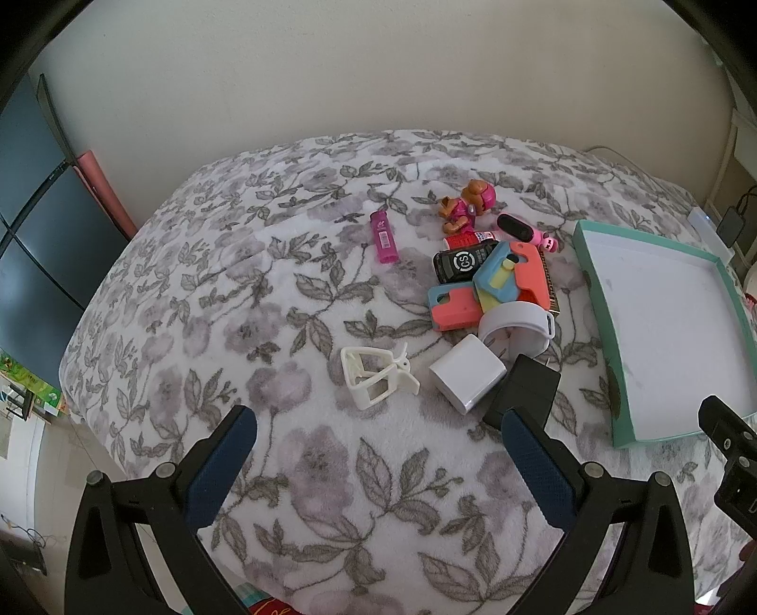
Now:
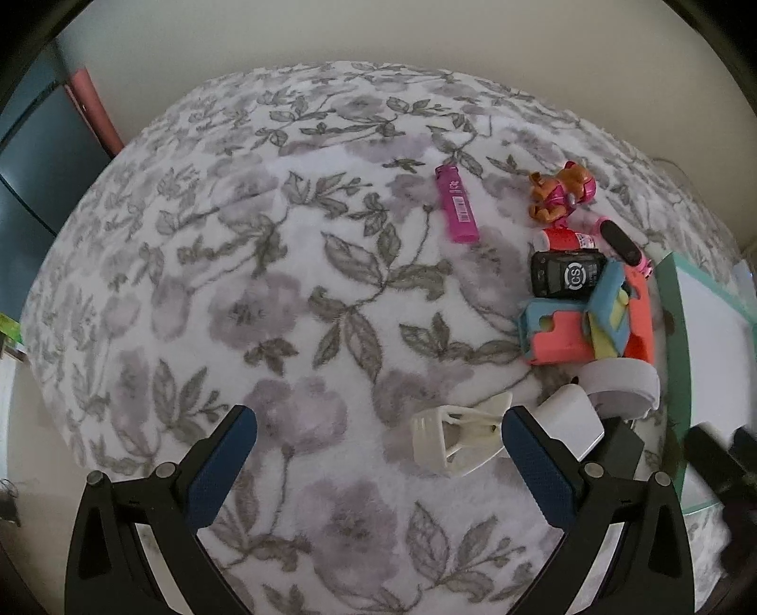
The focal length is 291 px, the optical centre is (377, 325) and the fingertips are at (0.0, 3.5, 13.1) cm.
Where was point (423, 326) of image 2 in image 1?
[359, 320]
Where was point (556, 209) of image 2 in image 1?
[459, 220]
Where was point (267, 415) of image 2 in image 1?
[261, 390]
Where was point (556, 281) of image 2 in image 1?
[449, 269]
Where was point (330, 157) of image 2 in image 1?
[298, 223]
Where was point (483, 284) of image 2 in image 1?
[402, 286]
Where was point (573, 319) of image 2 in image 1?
[466, 291]
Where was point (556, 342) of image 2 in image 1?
[452, 309]
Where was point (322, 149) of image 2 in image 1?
[293, 217]
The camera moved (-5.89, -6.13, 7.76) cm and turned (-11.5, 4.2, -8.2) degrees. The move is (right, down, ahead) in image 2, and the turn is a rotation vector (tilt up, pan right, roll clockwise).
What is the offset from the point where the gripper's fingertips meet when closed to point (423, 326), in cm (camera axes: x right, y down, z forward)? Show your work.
Match in image 1: (359, 320)
Lens distortion: small
With the camera's turn undone = (359, 320) rotated by (11.5, -4.2, 8.2) degrees = (342, 256)
Parallax in x = 342 - 423 = -81 px
Pixels from centre = 342 - 377 = -35 px
Depth = (focal length * move right - pixels from centre * move ahead) / parallax = (291 * (-5.89) - (-35) * 7.76) / (-81) = (-1713.99 - (-271.6)) / (-81) = -1442.39 / (-81) = 17.8 cm
Right of the camera = (x - centre x) * depth / focal length = (423 - 377) * 17.8 / 291 = 2.8 cm
Down from the camera = (y - centre y) * depth / focal length = (326 - 325) * 17.8 / 291 = 0.1 cm
Offset = (right, down, depth) - fingertips = (2.8, 0.1, 17.8) - (0.0, 3.5, 13.1) = (2.8, -3.4, 4.7) cm
If I closed now, would that point be between the fingertips? no
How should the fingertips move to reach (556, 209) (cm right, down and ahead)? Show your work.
Match in image 1: (459, 220)
Lens distortion: too large to triangulate
Depth ≈ 18.9 cm
Right of the camera ≈ 14.5 cm
Down from the camera ≈ -9.4 cm
Offset = (right, down, depth) - fingertips = (14.5, -9.4, 18.9) - (0.0, 3.5, 13.1) = (14.5, -12.9, 5.8) cm
If I closed now, would that point be between the fingertips? no
